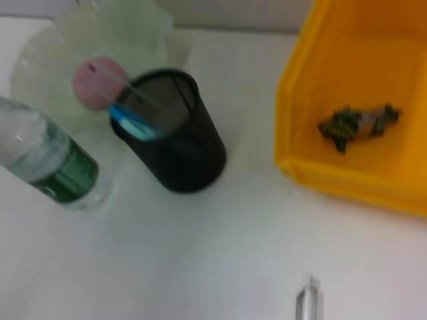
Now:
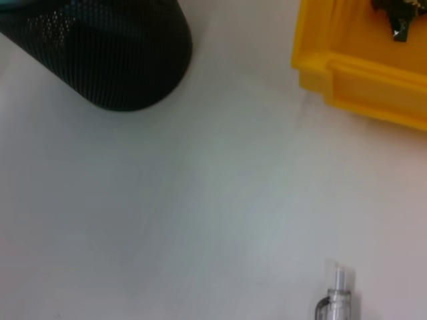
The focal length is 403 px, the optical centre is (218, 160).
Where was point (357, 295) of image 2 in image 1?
[321, 292]
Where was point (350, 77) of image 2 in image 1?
[303, 168]
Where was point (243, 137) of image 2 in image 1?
[255, 205]
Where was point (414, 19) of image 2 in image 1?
[349, 142]
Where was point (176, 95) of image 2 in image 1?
[217, 183]
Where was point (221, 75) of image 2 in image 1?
[243, 171]
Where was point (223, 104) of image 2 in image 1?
[244, 187]
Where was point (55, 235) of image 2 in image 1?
[145, 264]
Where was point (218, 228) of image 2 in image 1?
[241, 257]
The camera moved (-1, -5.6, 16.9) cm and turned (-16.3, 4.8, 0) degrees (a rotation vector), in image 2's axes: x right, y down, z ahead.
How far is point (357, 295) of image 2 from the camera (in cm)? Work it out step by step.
In image 1: (321, 292)
Lens distortion: small
Corrected for the turn = (321, 292) rotated by (16.3, -4.8, 0) degrees = (281, 172)
Shift in y = 172 - 295 = -123 px
Pixels from centre = 172 - 160 = 12 px
Depth = (focal length · move down - pixels from centre · move ahead) / shift = (403 · (-5.6) - 12 · 16.9) / (-123) = (-2256.8 - 202.8) / (-123) = -2459.6 / (-123) = 20.0 cm
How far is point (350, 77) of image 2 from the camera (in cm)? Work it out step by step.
In image 1: (303, 168)
Lens distortion: small
Corrected for the turn = (303, 168) rotated by (16.3, -4.8, 0) degrees = (270, 51)
Shift in x = 270 - 350 = -80 px
Pixels from centre = 270 - 218 = 52 px
Depth = (focal length · move right - pixels from centre · move ahead) / shift = (403 · (-1) - 52 · 16.9) / (-80) = (-403 - 878.8) / (-80) = -1281.8 / (-80) = 16.0 cm
